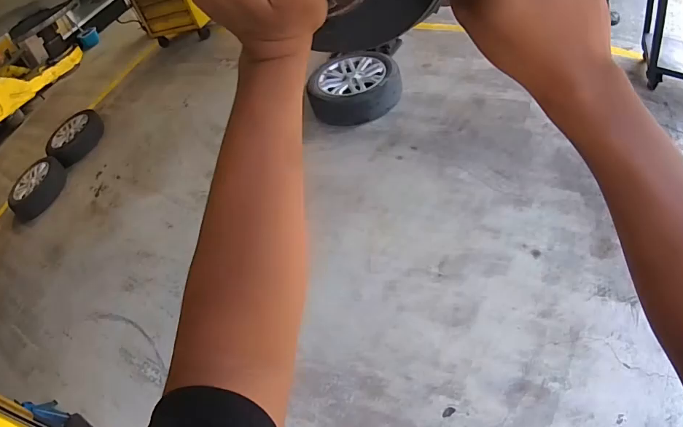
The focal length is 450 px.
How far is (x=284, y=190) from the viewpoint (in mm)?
324

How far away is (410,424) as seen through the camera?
1.404 metres

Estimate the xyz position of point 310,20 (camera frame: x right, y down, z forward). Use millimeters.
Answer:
(-20, -130, 281)

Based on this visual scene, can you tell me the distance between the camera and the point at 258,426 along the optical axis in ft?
0.885

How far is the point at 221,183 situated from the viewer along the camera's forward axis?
0.322m

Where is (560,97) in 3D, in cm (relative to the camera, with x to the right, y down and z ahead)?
(12.5, -6.8, 22.8)

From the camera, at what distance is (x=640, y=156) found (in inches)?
8.55

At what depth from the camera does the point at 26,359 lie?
5.941 feet

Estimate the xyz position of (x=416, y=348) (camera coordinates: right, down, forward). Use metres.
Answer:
(0.282, 0.498, 1.598)

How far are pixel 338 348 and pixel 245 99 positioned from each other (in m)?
1.493

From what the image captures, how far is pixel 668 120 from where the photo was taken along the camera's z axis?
1892mm

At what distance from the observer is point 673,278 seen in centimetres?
22.6

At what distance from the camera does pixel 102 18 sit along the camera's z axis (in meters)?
4.939
